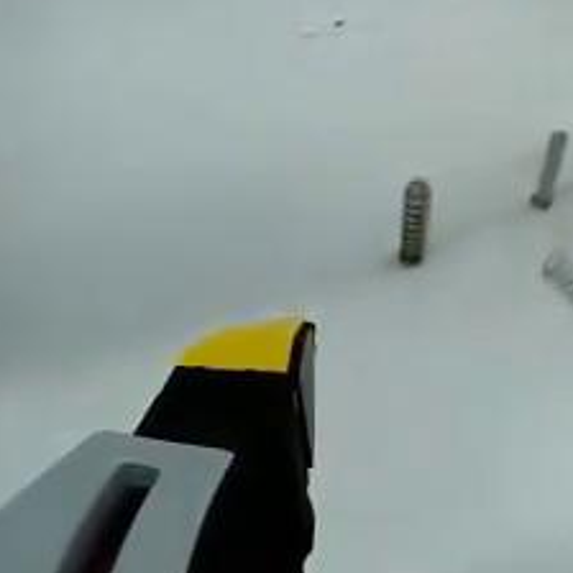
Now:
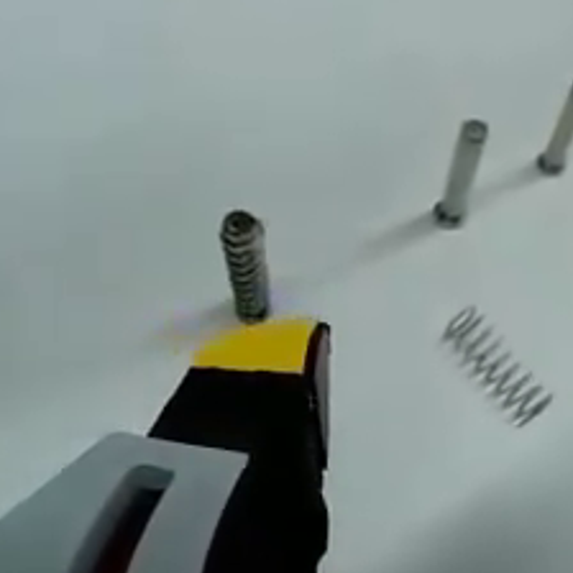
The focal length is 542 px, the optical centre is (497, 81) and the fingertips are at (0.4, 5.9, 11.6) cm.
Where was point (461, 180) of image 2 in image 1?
[550, 176]
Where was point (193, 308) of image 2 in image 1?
[352, 267]
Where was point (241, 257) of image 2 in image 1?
[414, 214]
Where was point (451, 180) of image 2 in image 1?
[542, 176]
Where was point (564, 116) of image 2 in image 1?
out of view
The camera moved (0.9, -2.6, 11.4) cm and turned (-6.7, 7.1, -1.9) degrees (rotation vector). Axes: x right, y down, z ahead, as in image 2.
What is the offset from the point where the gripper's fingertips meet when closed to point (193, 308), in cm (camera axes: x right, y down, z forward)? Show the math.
In image 1: (352, 267)
Lens distortion: too large to triangulate
Depth by eye ≈ 18.1 cm
Right of the camera ≈ -12.4 cm
Down from the camera ≈ 9.2 cm
From the fingertips = (right, down, depth) − fingertips = (-12.4, 9.2, 18.1) − (0.4, 5.9, 11.6) = (-12.8, 3.3, 6.5) cm
Would the fingertips close on that exact spot? no
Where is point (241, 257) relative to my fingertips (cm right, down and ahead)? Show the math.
In image 1: (414, 214)
Lens distortion: too large to triangulate
Depth by eye ≈ 16.0 cm
Right of the camera ≈ -8.5 cm
Down from the camera ≈ 5.9 cm
From the fingertips = (right, down, depth) − fingertips = (-8.5, 5.9, 16.0) − (0.4, 5.9, 11.6) = (-8.9, 0.0, 4.4) cm
Would the fingertips close on that exact spot? no
